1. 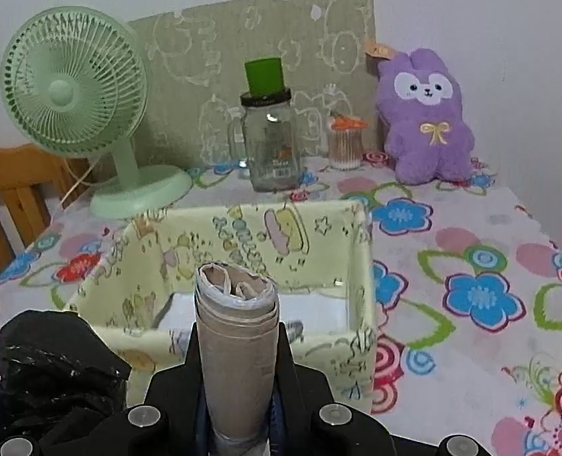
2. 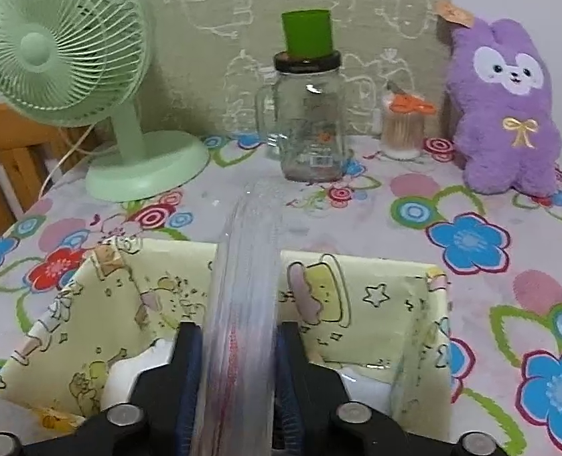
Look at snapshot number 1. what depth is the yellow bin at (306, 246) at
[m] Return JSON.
{"answer_m": 0.344}
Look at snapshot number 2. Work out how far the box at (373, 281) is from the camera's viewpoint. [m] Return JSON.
{"answer_m": 0.204}
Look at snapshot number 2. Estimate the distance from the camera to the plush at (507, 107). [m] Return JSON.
{"answer_m": 0.388}
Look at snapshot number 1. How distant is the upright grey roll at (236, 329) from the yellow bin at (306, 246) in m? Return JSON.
{"answer_m": 0.272}
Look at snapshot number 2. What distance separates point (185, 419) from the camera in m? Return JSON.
{"answer_m": 0.077}
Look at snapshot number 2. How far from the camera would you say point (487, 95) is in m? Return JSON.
{"answer_m": 0.398}
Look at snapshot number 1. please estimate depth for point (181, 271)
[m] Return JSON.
{"answer_m": 0.373}
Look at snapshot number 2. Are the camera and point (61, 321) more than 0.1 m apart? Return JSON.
{"answer": true}
